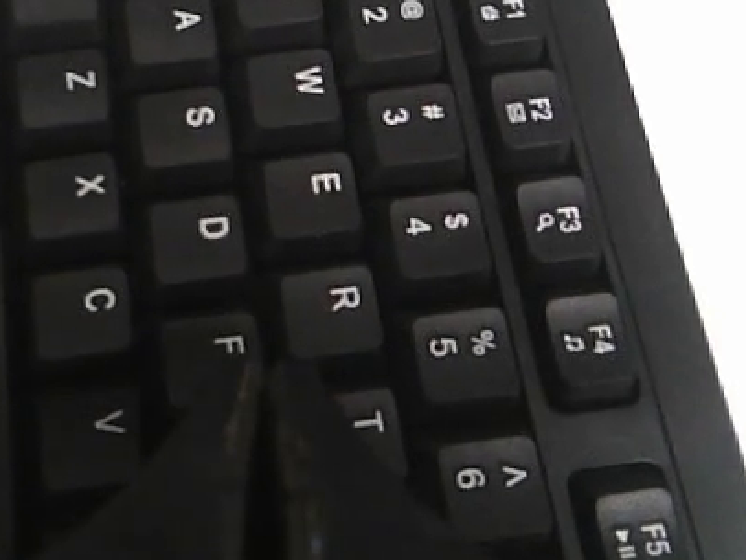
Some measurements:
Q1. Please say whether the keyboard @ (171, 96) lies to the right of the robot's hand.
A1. no

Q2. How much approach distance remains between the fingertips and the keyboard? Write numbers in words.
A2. two inches

